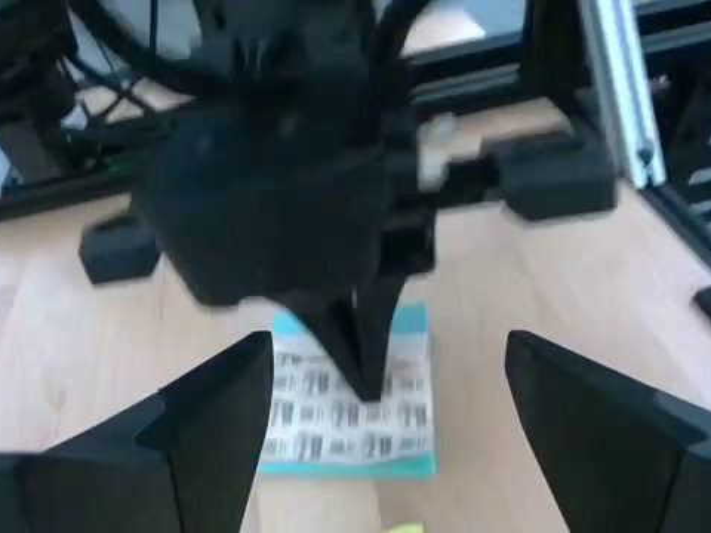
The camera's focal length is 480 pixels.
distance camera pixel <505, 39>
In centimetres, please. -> I'd say 38 centimetres.
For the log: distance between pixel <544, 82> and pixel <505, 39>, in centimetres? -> Somewhere around 6 centimetres.
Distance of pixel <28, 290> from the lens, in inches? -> Close to 11 inches.
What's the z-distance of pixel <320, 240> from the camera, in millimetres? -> About 104 millimetres from the camera.
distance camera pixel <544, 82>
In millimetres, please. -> I'd say 349 millimetres.
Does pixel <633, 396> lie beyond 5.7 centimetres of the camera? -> yes
